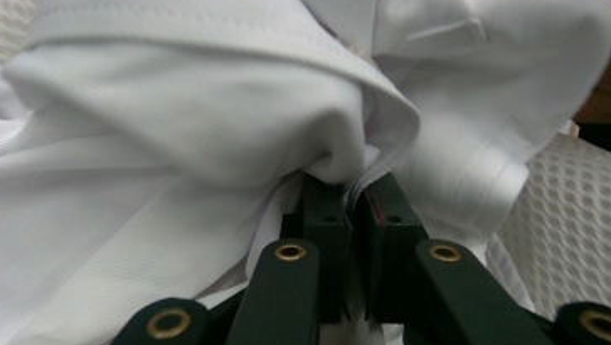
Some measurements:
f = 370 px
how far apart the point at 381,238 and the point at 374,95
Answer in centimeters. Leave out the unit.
3.8
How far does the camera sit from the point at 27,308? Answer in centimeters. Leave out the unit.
11.5
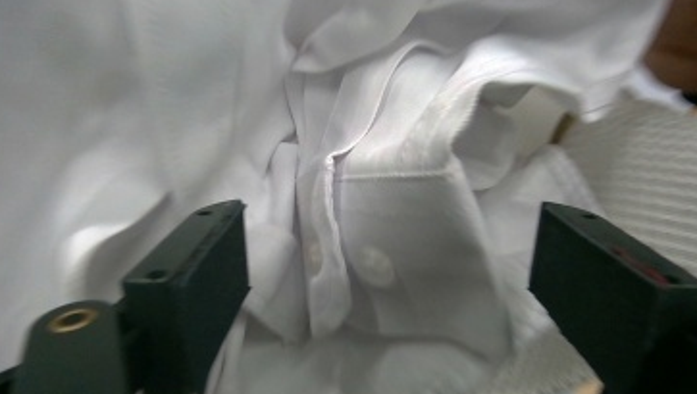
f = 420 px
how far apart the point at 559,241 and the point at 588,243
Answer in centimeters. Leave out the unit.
0.9
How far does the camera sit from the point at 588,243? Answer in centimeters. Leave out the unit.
8.0
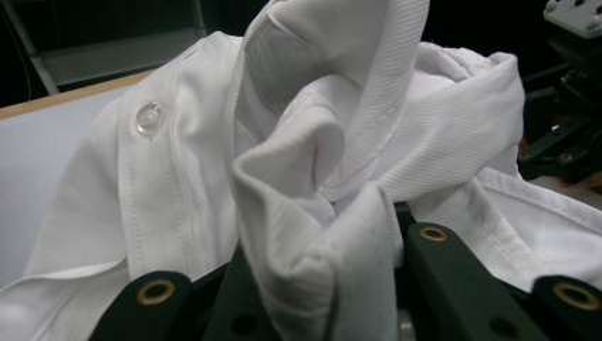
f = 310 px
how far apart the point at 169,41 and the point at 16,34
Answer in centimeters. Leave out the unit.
59.2
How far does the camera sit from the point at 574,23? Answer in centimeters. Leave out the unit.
19.2
